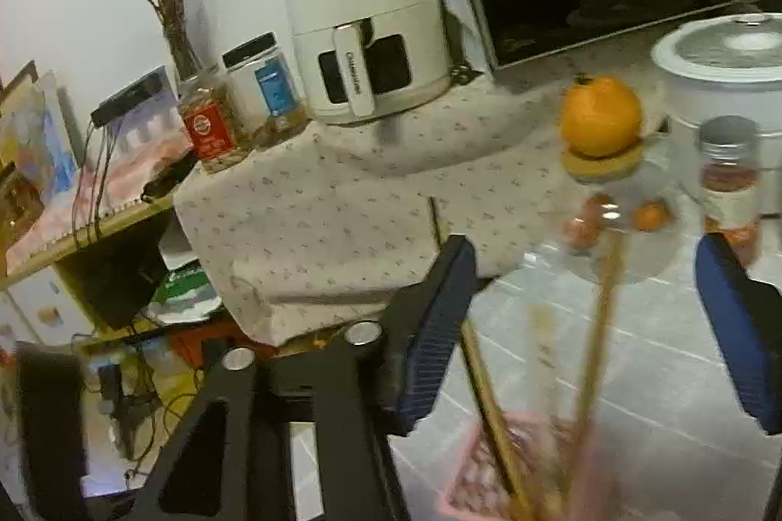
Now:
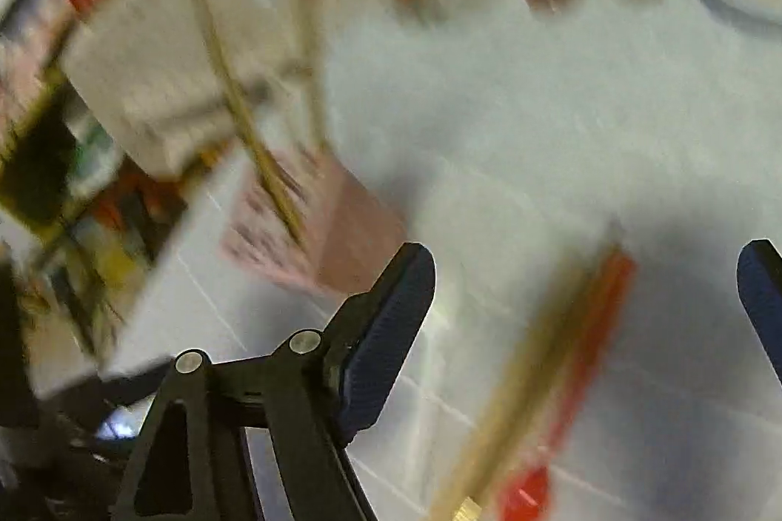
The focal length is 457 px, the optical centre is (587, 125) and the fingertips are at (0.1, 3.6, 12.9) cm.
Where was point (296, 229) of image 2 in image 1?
[518, 484]
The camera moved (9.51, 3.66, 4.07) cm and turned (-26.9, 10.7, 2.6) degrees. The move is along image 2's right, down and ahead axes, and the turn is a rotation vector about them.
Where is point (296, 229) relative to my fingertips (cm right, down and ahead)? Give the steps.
Match in image 1: (518, 484)
Lens distortion: too large to triangulate
Depth ≈ 23.4 cm
Right of the camera ≈ -17.9 cm
Down from the camera ≈ 6.4 cm
Offset = (right, down, depth) - fingertips = (-17.9, 6.4, 23.4) - (0.1, 3.6, 12.9) = (-18.0, 2.8, 10.5) cm
Between the fingers? no
